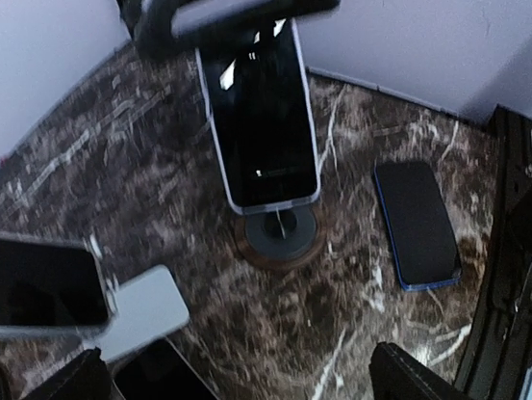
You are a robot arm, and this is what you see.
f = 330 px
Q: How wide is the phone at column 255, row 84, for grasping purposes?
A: approximately 0.075 metres
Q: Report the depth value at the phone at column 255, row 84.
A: approximately 0.230 metres
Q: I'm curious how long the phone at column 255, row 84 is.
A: approximately 0.130 metres
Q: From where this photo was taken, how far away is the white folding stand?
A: approximately 0.300 metres
